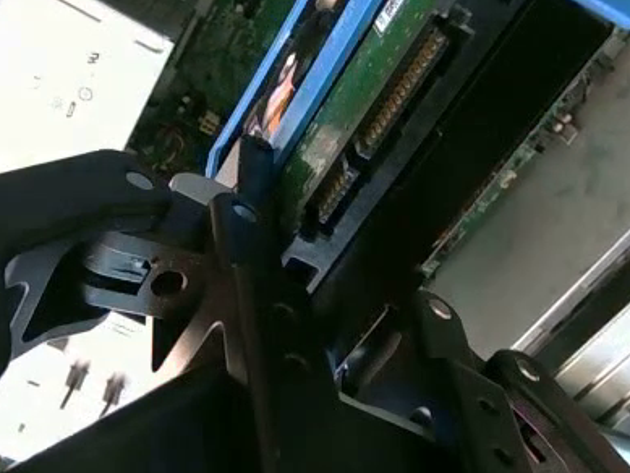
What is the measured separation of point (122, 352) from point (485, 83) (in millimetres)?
503

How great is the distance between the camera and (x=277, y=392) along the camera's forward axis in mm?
78

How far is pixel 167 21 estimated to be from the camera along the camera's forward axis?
290 mm

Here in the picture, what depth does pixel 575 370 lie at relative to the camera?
0.598 meters

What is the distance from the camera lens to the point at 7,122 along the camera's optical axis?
0.941 ft

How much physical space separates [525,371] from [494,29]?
0.207 feet

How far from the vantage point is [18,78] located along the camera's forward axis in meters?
0.276

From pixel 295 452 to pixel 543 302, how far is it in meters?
0.340

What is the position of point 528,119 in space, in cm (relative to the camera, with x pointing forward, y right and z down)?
(11.4, 3.6, -2.0)

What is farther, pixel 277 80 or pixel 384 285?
pixel 277 80

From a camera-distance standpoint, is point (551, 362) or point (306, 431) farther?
point (551, 362)

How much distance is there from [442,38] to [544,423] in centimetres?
6.8

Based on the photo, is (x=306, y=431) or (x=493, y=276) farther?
(x=493, y=276)

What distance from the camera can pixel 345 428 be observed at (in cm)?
8.0

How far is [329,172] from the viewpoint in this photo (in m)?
0.126

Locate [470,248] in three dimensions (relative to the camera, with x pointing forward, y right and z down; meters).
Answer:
(0.490, 0.115, 0.009)

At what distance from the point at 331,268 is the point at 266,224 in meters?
0.016

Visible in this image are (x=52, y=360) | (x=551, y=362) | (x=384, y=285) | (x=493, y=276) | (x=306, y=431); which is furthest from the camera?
(x=52, y=360)

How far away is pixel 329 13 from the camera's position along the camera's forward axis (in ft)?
0.559

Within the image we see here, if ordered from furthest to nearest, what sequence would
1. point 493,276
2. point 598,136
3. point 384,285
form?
1. point 493,276
2. point 598,136
3. point 384,285

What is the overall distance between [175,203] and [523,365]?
7.4 cm

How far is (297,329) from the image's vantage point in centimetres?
9.2

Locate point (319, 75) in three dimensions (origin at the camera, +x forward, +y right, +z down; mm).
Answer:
(150, 1, -37)
